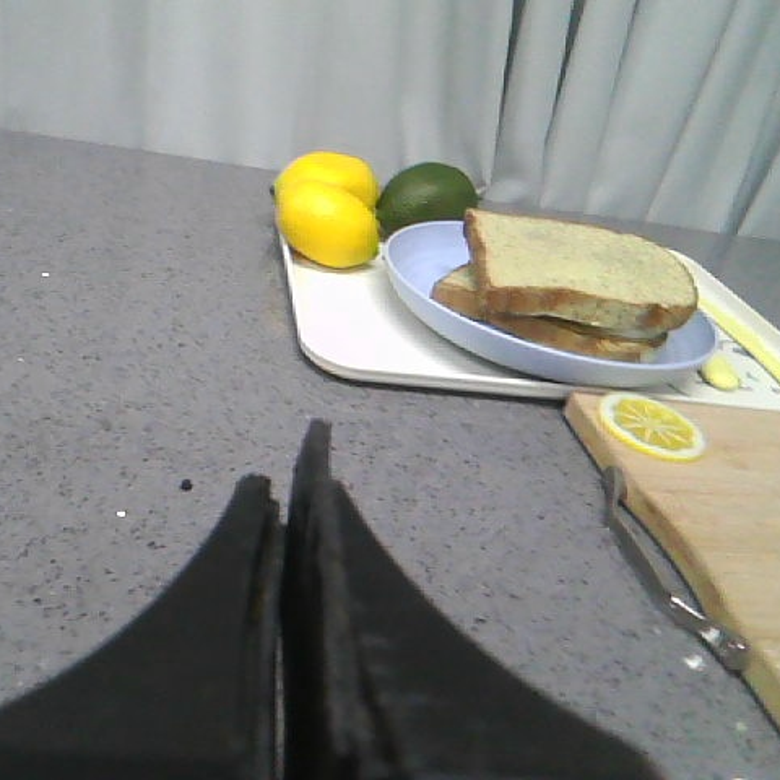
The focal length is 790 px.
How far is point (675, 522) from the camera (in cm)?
37.8
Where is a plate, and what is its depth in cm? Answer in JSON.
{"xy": [421, 252], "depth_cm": 61.4}
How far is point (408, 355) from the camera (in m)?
0.50
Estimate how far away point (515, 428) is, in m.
0.46
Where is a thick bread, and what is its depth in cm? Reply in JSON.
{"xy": [587, 275], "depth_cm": 50.6}
